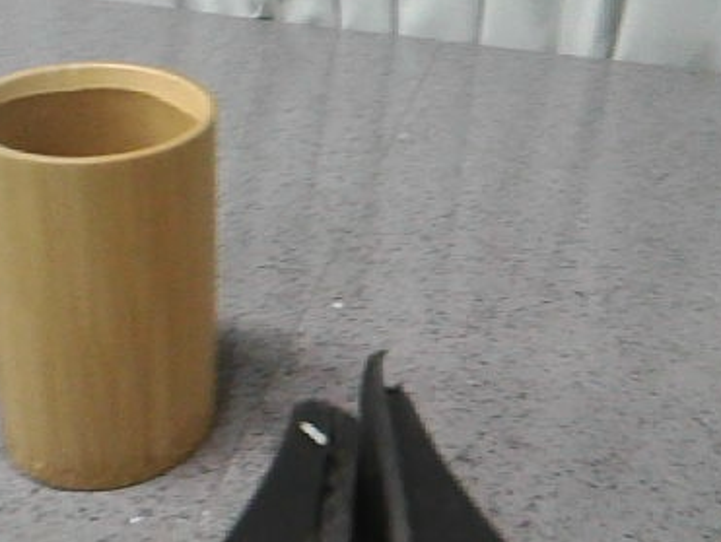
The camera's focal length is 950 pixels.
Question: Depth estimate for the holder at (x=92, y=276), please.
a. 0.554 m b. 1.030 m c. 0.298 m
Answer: c.

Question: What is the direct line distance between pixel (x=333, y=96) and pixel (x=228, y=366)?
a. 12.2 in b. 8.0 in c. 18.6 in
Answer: a.

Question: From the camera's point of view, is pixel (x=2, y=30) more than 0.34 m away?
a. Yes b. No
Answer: a.

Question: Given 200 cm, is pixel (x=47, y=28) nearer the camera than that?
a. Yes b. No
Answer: a.

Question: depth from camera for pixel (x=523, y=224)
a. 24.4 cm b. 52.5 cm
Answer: b.

